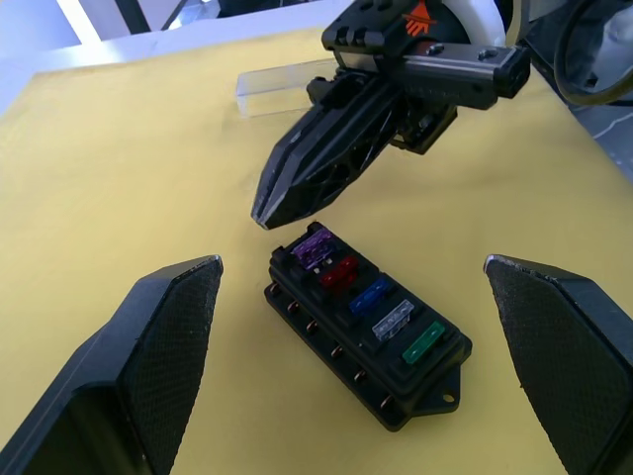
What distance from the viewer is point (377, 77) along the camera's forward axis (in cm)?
16.1

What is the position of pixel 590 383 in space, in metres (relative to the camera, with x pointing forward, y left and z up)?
(0.063, -0.046, -0.025)

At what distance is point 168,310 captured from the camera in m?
0.070

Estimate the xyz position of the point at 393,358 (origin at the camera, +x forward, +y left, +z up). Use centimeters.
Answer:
(15.1, -3.0, -4.8)

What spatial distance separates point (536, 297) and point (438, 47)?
10.8 cm

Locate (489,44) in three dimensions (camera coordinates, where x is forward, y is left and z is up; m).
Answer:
(0.156, -0.071, 0.078)

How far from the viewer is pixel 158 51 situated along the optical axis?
49.2 centimetres

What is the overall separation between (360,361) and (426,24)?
13.8cm

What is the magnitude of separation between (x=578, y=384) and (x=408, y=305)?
0.096m

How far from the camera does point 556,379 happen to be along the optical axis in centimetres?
7.4

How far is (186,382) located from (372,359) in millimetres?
91

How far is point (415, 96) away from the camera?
6.34 inches

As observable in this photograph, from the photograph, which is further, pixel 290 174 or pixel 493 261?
pixel 290 174

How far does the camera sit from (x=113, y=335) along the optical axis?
6.3cm

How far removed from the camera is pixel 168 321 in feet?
0.230

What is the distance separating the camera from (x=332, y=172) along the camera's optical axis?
0.153m

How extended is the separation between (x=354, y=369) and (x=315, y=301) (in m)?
0.034

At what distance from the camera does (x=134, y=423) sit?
59 mm

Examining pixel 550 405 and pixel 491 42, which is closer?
pixel 550 405

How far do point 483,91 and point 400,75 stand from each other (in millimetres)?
34

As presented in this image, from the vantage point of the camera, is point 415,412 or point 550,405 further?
point 415,412
